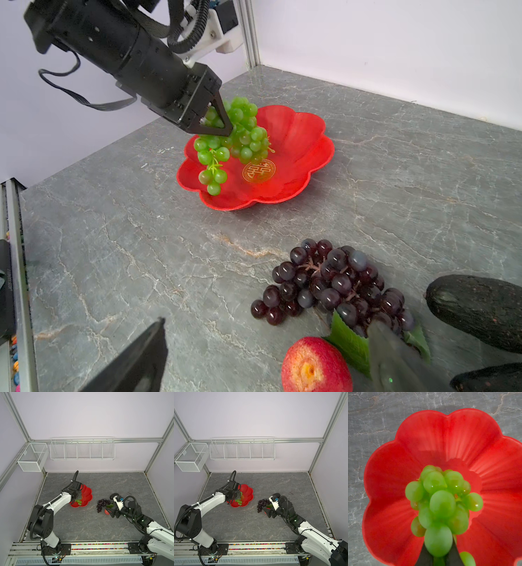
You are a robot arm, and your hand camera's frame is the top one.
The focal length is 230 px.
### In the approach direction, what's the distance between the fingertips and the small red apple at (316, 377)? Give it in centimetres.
4.1 centimetres.

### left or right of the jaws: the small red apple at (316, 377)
Right.

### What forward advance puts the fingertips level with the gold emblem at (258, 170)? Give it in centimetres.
33.6 centimetres.

